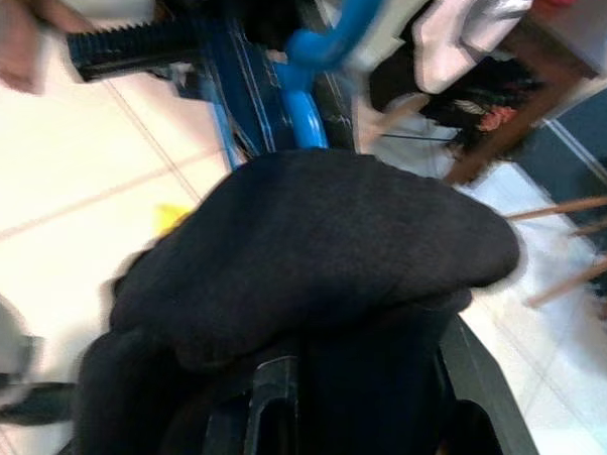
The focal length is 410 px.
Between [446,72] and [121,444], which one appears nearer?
[121,444]

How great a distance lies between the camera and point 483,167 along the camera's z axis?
2.971 ft

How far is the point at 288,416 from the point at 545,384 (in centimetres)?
126.6

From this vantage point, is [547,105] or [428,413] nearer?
[428,413]

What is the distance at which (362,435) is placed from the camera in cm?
7.0

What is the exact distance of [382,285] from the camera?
68 mm

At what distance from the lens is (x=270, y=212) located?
0.248 ft

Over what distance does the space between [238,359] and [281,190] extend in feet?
0.11

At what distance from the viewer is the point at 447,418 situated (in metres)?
0.07

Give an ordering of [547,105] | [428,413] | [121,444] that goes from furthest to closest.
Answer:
[547,105], [121,444], [428,413]

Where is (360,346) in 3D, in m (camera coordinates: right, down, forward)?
(0.010, 0.021, 0.071)

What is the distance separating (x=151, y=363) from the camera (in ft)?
0.28

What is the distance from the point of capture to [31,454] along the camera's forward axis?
669mm

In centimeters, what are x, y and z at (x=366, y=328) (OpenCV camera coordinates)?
(1.1, 1.8, 7.1)

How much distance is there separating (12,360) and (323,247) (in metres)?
0.49

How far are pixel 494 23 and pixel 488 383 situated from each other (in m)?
0.86

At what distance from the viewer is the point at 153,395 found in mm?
88

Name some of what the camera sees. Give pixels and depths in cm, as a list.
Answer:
- garment [310,257]: 7.1 cm
